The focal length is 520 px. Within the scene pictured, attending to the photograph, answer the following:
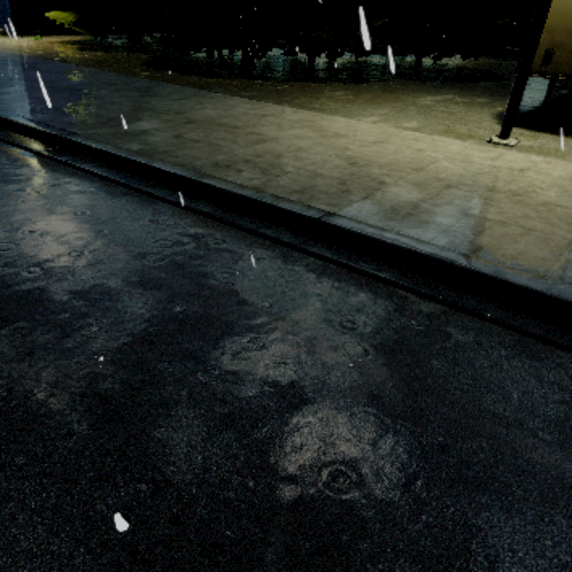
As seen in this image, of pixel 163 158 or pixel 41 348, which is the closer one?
pixel 41 348

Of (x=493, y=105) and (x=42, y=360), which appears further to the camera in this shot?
(x=493, y=105)

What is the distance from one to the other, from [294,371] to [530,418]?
5.88 feet

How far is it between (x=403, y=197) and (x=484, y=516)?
4945mm

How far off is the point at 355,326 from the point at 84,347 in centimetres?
242

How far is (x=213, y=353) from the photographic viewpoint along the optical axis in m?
4.28

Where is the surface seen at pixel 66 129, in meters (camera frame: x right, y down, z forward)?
(-4.02, -2.81, 9.37)

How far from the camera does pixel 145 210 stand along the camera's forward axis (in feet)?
22.9

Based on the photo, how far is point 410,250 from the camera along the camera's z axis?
18.9 feet

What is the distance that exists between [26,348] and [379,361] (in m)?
2.96

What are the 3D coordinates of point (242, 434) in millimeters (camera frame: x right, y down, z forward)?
(-314, 1037, 3492)

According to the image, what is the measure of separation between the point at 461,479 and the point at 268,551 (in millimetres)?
1381

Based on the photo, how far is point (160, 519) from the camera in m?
2.83

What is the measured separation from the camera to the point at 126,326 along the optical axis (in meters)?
4.52

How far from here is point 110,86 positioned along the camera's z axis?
13457mm

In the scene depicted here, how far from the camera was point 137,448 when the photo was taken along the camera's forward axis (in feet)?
10.8

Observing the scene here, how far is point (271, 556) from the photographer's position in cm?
270

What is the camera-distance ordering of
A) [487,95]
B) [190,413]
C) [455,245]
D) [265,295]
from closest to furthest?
[190,413], [265,295], [455,245], [487,95]

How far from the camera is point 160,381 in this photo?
3.91 metres

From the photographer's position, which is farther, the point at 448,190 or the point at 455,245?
the point at 448,190

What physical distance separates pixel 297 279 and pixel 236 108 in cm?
749

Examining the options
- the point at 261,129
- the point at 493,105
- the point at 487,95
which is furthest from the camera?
the point at 487,95

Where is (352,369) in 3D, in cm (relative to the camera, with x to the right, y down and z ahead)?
(52, 70, 425)
